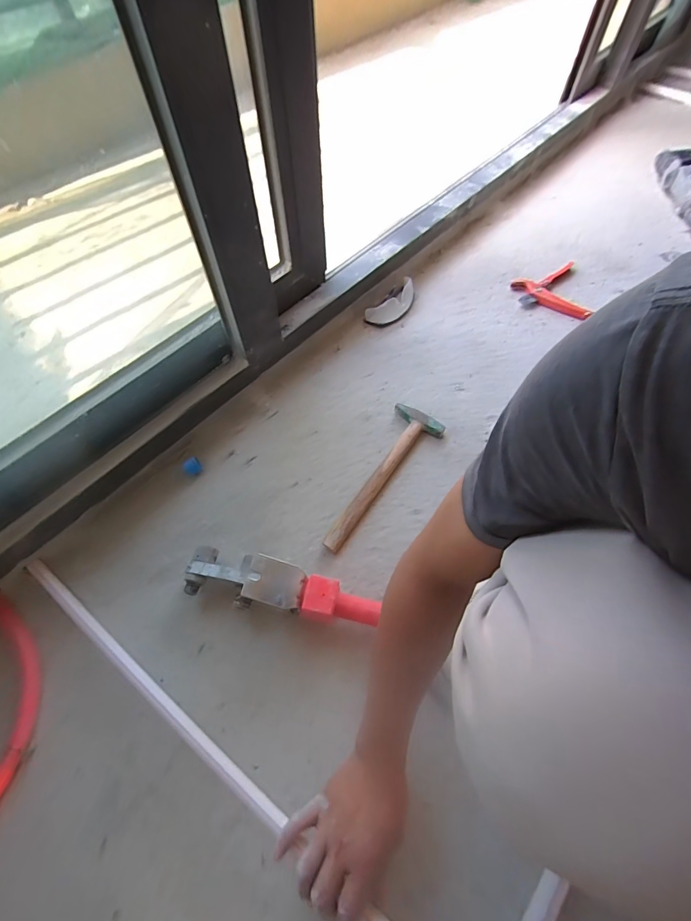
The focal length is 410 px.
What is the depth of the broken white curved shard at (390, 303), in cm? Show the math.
Edges: (364, 321), (412, 282)
Actual size ≈ 13.8 cm
Apparent size = √((412 − 364)² + (321 − 282)²) = 62 px
Distance from the camera = focal length × actual size ÷ apparent size = 410 × 13.8 ÷ 62 = 91.3 cm
